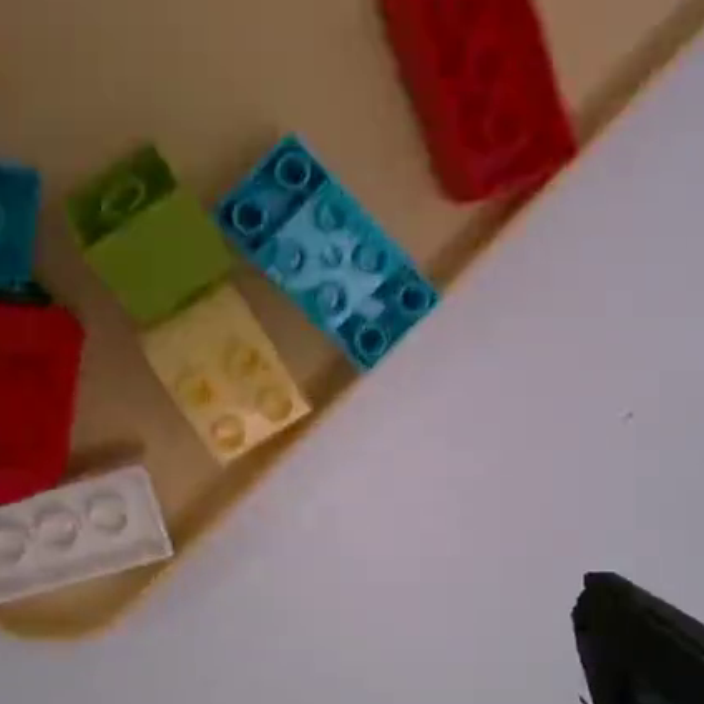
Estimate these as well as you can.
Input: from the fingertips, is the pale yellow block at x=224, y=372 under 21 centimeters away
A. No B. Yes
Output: B
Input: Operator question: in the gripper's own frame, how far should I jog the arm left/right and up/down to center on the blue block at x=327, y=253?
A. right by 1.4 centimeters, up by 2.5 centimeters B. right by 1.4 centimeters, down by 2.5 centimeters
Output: A
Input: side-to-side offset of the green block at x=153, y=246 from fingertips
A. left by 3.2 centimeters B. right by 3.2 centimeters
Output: A
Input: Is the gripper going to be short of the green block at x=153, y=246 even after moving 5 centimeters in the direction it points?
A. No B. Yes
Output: B
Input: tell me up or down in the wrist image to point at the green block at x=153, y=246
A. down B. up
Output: B
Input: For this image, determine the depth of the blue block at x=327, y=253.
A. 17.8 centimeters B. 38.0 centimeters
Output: A
